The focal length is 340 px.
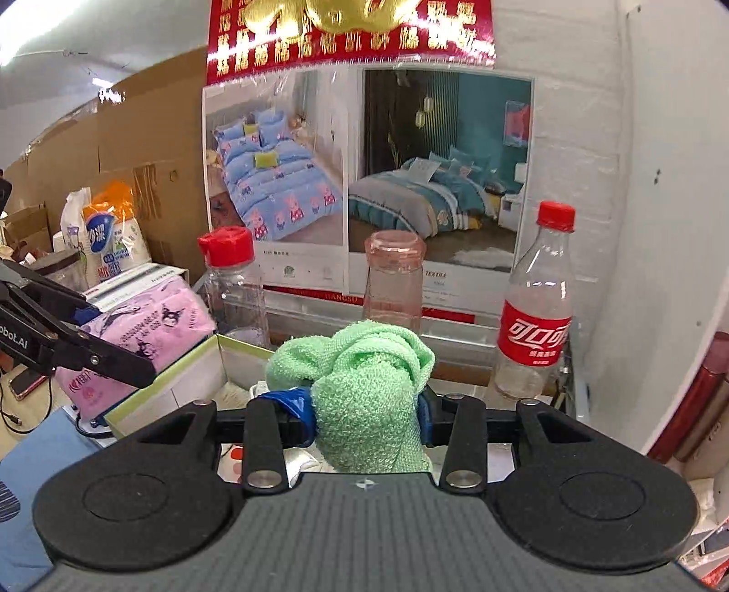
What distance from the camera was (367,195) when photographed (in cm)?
37.2

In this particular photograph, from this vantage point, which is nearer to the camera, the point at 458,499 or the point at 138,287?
the point at 458,499

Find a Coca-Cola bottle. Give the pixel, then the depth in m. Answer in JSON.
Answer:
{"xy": [536, 310], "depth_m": 0.235}

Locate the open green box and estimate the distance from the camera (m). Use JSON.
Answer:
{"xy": [182, 378], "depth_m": 0.292}

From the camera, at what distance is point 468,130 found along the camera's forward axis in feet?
1.024

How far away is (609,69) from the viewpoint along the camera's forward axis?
9.16 inches

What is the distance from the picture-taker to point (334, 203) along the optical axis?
0.383m

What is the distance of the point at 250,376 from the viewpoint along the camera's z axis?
33.2 centimetres

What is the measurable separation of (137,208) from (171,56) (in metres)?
0.265

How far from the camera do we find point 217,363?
0.338 meters

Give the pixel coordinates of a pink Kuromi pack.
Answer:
(151, 328)

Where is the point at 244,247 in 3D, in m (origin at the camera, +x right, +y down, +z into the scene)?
(-0.124, -0.052, 0.330)

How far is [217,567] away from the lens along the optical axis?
0.033 m

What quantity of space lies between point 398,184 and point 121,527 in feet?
1.210

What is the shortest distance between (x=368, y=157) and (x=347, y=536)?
364mm

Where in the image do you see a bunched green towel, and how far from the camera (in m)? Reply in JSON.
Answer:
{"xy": [365, 387], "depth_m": 0.100}

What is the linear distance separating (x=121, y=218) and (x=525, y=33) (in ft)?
2.030

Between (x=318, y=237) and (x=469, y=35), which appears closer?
(x=469, y=35)

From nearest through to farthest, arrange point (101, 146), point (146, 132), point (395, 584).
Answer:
point (395, 584), point (146, 132), point (101, 146)

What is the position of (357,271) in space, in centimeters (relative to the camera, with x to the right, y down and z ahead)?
(-1.0, -3.2, 41.3)

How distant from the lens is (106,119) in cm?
43.6
